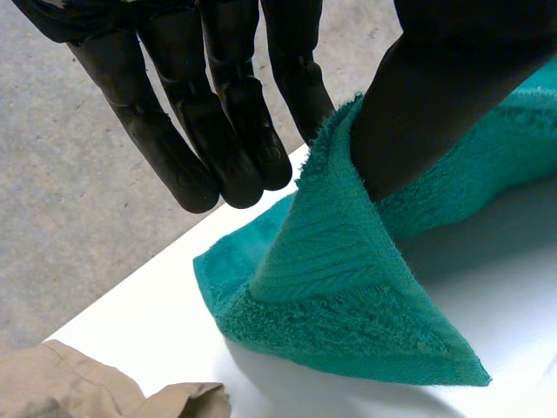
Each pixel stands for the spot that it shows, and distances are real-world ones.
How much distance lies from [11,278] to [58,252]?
0.073 metres

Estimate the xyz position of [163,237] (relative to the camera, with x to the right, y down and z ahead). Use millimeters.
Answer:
(-211, 46, 620)

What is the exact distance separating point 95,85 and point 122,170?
0.134 m

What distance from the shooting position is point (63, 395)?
0.296 m

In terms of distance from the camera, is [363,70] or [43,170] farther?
[363,70]

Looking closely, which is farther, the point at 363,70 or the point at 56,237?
the point at 363,70

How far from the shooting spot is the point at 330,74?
0.715 meters

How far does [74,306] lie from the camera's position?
57.4 centimetres

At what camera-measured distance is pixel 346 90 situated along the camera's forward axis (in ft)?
2.434

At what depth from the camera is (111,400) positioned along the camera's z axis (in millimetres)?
283

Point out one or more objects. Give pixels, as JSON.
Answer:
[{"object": "crumpled tan cloth", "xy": [88, 383]}, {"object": "towel", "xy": [348, 288]}]

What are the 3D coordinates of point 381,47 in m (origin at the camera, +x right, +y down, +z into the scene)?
(0.231, -0.371, 0.766)

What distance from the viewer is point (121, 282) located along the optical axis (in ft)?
1.949

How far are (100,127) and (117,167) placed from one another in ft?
0.219

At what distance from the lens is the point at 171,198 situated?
61.4 centimetres

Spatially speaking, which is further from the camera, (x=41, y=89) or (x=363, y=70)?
(x=363, y=70)

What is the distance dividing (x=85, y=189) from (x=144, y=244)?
0.133m

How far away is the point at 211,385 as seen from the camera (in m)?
0.238
